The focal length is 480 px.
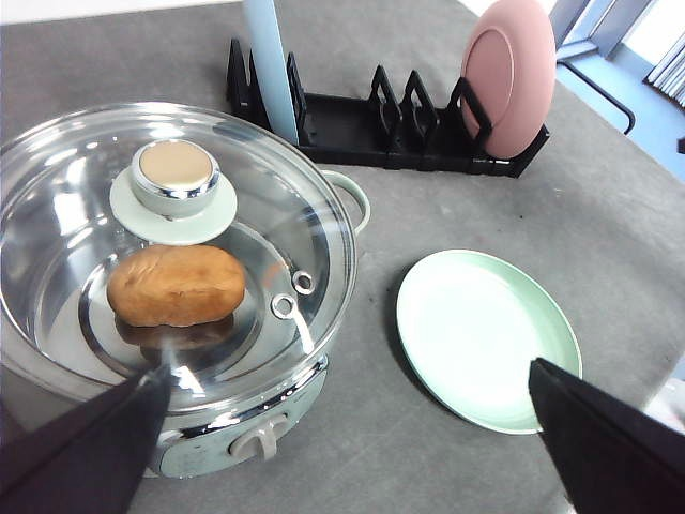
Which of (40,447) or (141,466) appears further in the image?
(141,466)

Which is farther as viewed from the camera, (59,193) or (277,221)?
(277,221)

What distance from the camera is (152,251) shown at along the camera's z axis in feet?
1.15

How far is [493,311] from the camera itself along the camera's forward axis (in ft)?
1.78

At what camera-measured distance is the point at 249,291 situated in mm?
429

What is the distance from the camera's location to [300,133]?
0.59m

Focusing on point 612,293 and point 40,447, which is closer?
point 40,447

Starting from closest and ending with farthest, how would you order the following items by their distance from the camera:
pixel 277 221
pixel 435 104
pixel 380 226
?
pixel 277 221, pixel 380 226, pixel 435 104

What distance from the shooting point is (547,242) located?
2.109 feet

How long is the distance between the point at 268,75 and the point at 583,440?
0.45 m

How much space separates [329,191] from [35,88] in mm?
394

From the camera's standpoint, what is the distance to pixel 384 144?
0.64 metres

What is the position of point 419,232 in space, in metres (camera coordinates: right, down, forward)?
(0.076, -0.028, 0.587)

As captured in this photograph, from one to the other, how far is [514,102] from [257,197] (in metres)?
0.34

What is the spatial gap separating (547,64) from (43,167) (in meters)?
0.50

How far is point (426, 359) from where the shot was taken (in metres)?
0.48

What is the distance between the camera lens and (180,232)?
0.924ft

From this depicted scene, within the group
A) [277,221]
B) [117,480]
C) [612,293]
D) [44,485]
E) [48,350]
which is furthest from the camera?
[612,293]

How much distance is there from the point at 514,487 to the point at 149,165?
15.39 inches

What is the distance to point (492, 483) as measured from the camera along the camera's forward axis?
1.394 ft

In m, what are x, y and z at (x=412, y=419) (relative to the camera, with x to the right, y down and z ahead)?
(0.051, 0.147, 0.440)

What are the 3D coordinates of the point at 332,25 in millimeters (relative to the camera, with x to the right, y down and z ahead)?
(-41, -392, 829)

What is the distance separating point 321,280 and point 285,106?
22.7 centimetres
